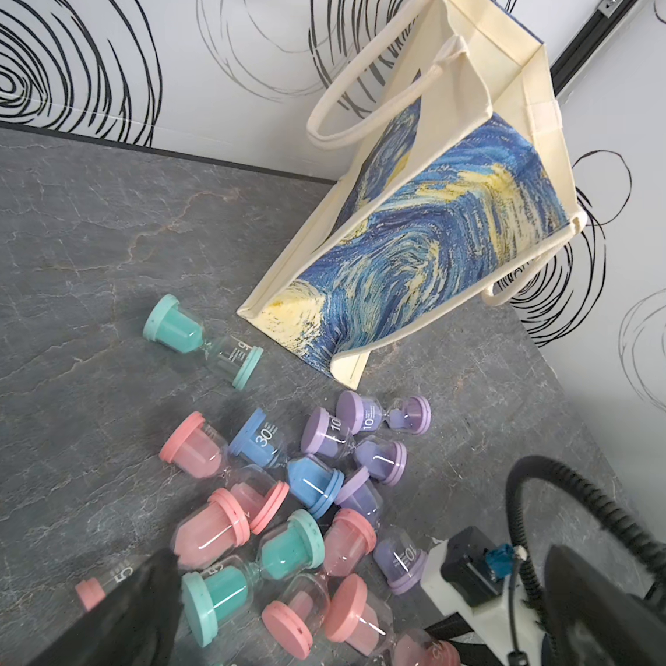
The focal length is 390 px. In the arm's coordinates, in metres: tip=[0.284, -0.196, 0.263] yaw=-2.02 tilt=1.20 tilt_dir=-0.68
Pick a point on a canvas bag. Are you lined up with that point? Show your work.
Canvas bag: pixel (452, 204)
Spot straight below the gripper: (170, 628)
Error right in the image: about 0.116 m
Error up in the image: about 0.275 m
Image right, in the arm's axes = (cos(yaw), sin(yaw)) = (cos(-2.02), sin(-2.02)) = (-0.434, -0.901)
Image up, in the arm's axes = (-sin(yaw), cos(yaw)) = (0.901, -0.434)
Move = error right * image right + error up * image up = 0.116 * (-0.434, -0.901) + 0.275 * (0.901, -0.434) = (0.197, -0.224) m
New position = tip + move = (0.284, -0.196) + (0.197, -0.224) = (0.481, -0.420) m
Distance to move = sqrt(0.197^2 + (-0.224)^2) = 0.298 m
Lined up (within 0.02 m)? 0.298 >= 0.02, so no
